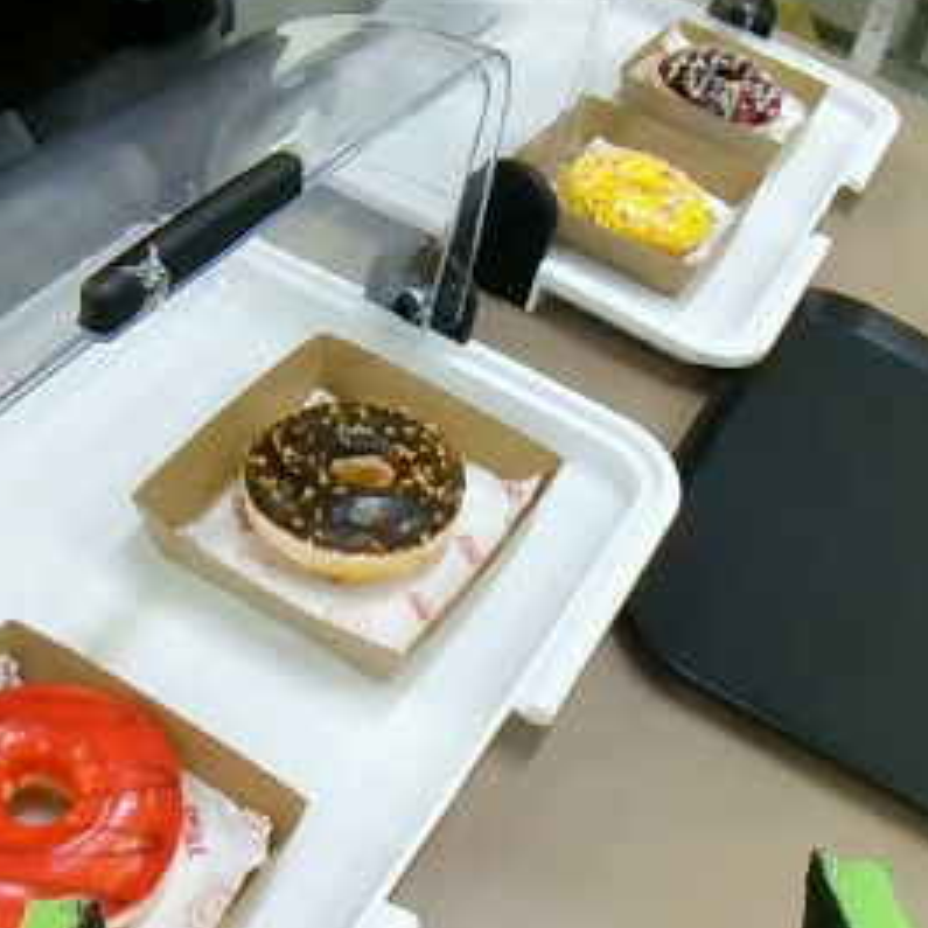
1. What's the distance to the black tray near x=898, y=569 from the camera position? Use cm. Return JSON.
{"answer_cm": 59.9}
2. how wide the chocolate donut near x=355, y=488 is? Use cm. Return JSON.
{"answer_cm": 9.3}
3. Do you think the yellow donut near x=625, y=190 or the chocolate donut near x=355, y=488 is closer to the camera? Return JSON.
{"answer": "chocolate donut"}
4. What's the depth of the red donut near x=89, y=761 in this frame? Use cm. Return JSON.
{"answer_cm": 40.0}
